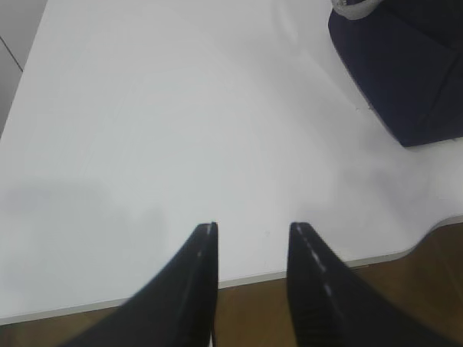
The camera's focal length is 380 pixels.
(1) In the camera view, is neither 'the gripper is left of the grey woven handle @ x=355, y=11' nor 'the grey woven handle @ x=355, y=11 is right of the gripper' false? Answer in JSON.
Solution: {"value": "yes"}
(2) To slide the bag @ x=411, y=38 away from the centre of the photo, which side of it should you push on, right or left? Answer in JSON.
Solution: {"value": "left"}
(3) Which side of the image centre is crowded by the bag @ x=411, y=38, left or right? Answer in JSON.
Solution: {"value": "right"}
(4) If the picture stays fixed, which way must the frame move to put the grey woven handle @ x=355, y=11 in the centre, left or right? Answer in JSON.
Solution: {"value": "right"}
